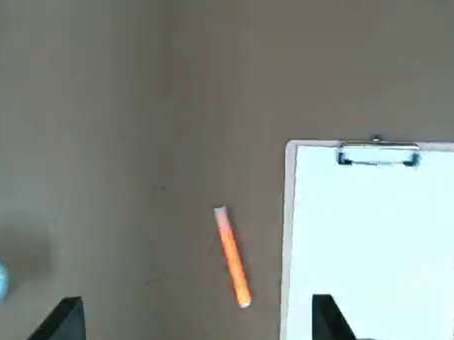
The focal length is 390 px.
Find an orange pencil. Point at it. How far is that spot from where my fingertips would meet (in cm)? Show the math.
Where the fingertips would meet: at (201, 297), depth: about 15.6 cm
Orange pencil: at (239, 284), depth: about 49.5 cm
Ahead = object depth - fingertip depth = 49.5 - 15.6 = 33.9 cm
Right of the fingertips: about 3.1 cm
Down from the fingertips: about 10.3 cm
Distance = sqrt(ahead^2 + right^2 + down^2) = sqrt(33.9^2 + 3.1^2 + 10.3^2) = 35.6 cm
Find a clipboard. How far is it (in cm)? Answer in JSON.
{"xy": [375, 209], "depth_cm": 47.9}
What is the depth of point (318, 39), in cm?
46.7
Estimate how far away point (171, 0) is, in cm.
47.4
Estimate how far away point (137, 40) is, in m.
0.48
